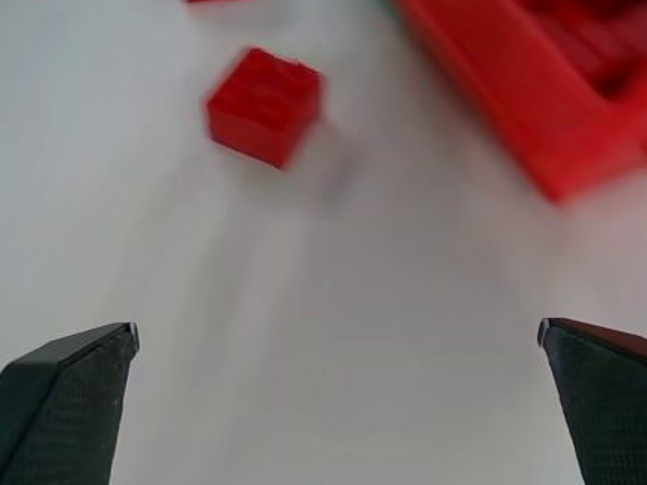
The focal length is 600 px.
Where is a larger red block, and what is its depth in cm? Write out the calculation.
Position in the image: (267, 104)
Edges: (219, 87), (311, 125)
Size in the image = sqrt((311 - 219)^2 + (125 - 87)^2) = 100 px
Actual size: about 3.4 cm
Distance = focal length * actual size / size in the image = 600 * 3.4 / 100 = 20.4 cm
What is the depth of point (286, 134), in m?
0.195
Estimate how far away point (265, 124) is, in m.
0.194
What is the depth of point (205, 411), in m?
0.166
